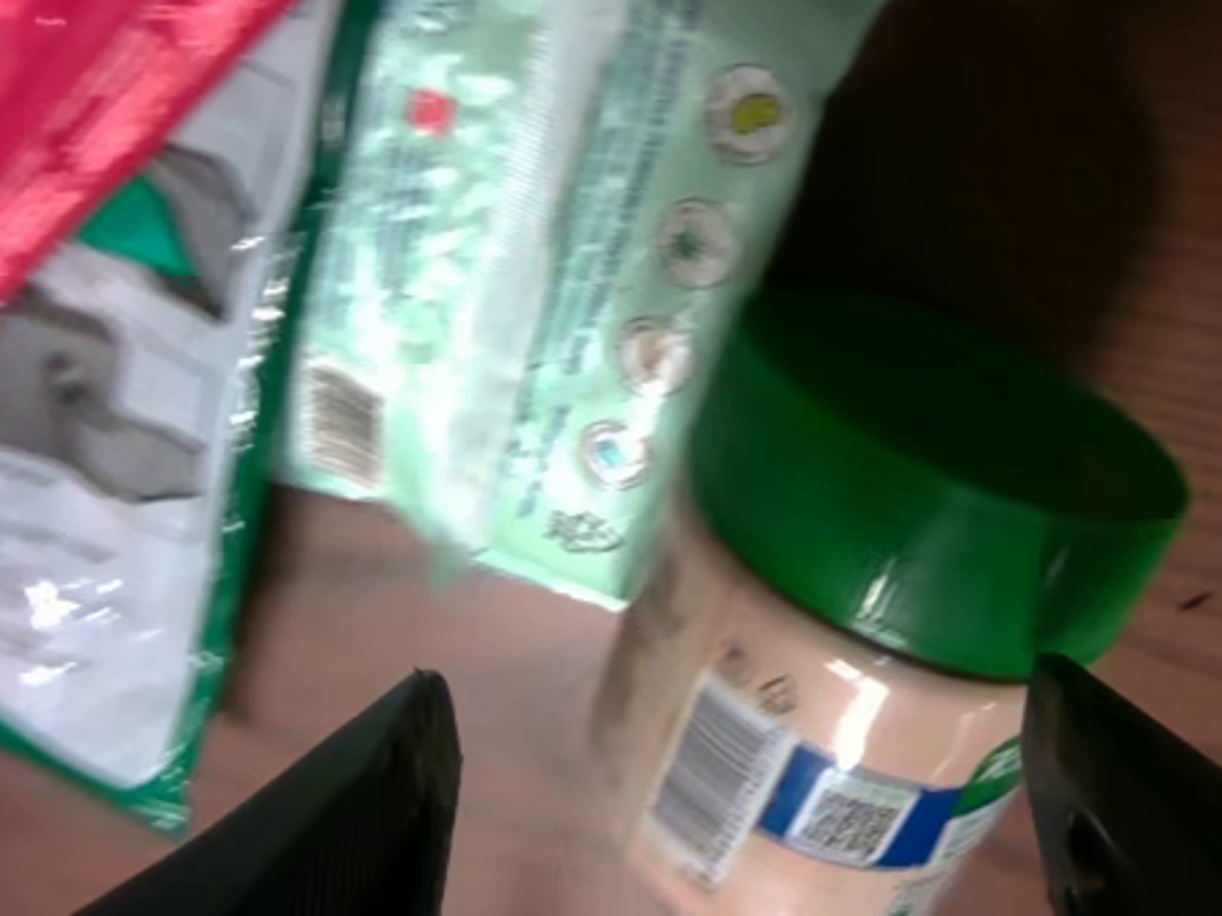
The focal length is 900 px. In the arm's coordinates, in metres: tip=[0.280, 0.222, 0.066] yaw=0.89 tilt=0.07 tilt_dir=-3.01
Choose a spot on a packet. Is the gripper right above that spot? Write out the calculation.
Packet: pixel (59, 478)
Where the gripper would land: (729, 645)
Offset right in the image: about -0.120 m
Offset up in the image: about -0.002 m
Image right, in the arm's axes = (cos(yaw), sin(yaw)) = (cos(0.89), sin(0.89)) = (0.629, 0.777)
Image up, in the arm's axes = (-sin(yaw), cos(yaw)) = (-0.777, 0.629)
Move = offset right * image right + offset up * image up = -0.120 * (0.629, 0.777) + (-0.002) * (-0.777, 0.629) = (-0.074, -0.094) m
New position = tip + move = (0.280, 0.222) + (-0.074, -0.094) = (0.206, 0.128) m
Length of the move = sqrt((-0.074)^2 + (-0.094)^2) = 0.120 m
Lined up (within 0.02 m)? 0.120 >= 0.02, so no
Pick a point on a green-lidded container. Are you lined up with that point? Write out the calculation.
Green-lidded container: pixel (942, 498)
Where the gripper would land: (729, 645)
Offset right in the image: about 0.024 m
Offset up in the image: about 0.023 m
Image right, in the arm's axes = (cos(yaw), sin(yaw)) = (cos(0.89), sin(0.89)) = (0.629, 0.777)
Image up, in the arm's axes = (-sin(yaw), cos(yaw)) = (-0.777, 0.629)
Move = offset right * image right + offset up * image up = 0.024 * (0.629, 0.777) + 0.023 * (-0.777, 0.629) = (-0.003, 0.033) m
New position = tip + move = (0.280, 0.222) + (-0.003, 0.033) = (0.277, 0.255) m
Length of the move = sqrt((-0.003)^2 + 0.033^2) = 0.033 m
Lined up (within 0.02 m)? 0.033 >= 0.02, so no
